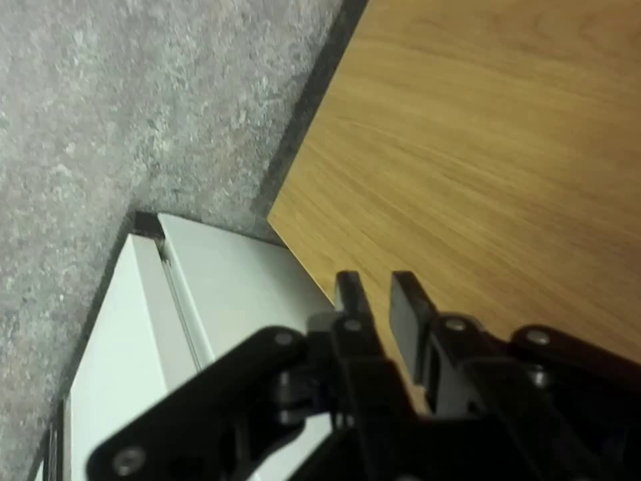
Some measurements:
> What's the depth to the spot at x=387, y=168 (centimetres)? A rough figure will do. Tell me briefly.
Estimated at 55 centimetres.
> distance the spot at x=636, y=104 and the plain wooden panel at x=497, y=154
Give it in centimetres. A rough figure will do. Tell me briefly.
About 11 centimetres apart.
> Does the plain wooden panel at x=497, y=154 fall at a range of less than 73 centimetres from the camera?
yes
> How far away from the viewer does the spot at x=480, y=95 sit (centimetres)? A rough figure will do. Tell me briefly.
Close to 48 centimetres.
> Which is farther from the spot the photo was taken from, the spot at x=636, y=104 or the spot at x=155, y=102? Tell me briefly.
That's the spot at x=155, y=102.
> the depth at the spot at x=21, y=26 (centimetres)? A rough figure will do. Tell me briefly.
It's 63 centimetres away.
> what is distance between the spot at x=155, y=102 and the spot at x=387, y=168
Give it in centimetres. A rough figure will do. Tell me briefly.
I'd say 40 centimetres.
> What's the range from the camera to the spot at x=225, y=393 (centimetres)? A rough figure will do. Tell me briefly.
Its depth is about 10 centimetres.
